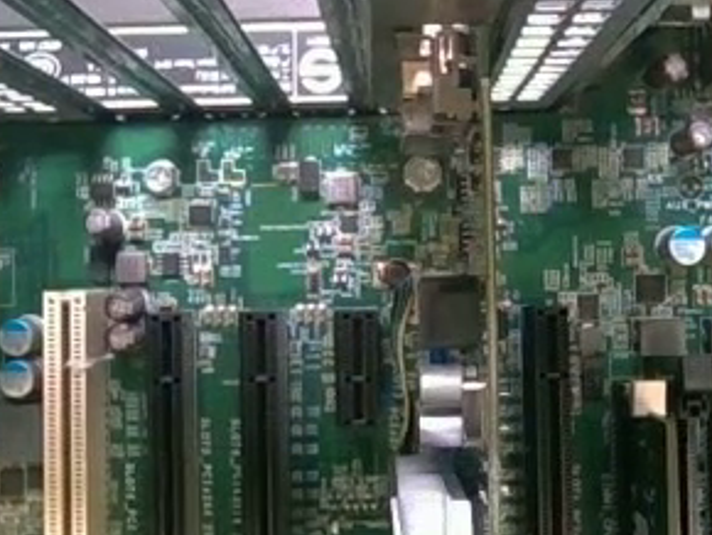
please estimate depth for the spot at pixel (x=381, y=136)
Tell me briefly.
Answer: The estimated depth of the spot at pixel (x=381, y=136) from the camera is 21.6 centimetres.
The spot at pixel (x=109, y=315) — depth? Tell me briefly.
Answer: Seen from the camera, the spot at pixel (x=109, y=315) lies at a depth of 21.1 centimetres.
Compute the depth of the spot at pixel (x=678, y=271) in camera coordinates. Tell me briefly.
Answer: From the viewpoint of this photo, the spot at pixel (x=678, y=271) is 21.2 centimetres away.
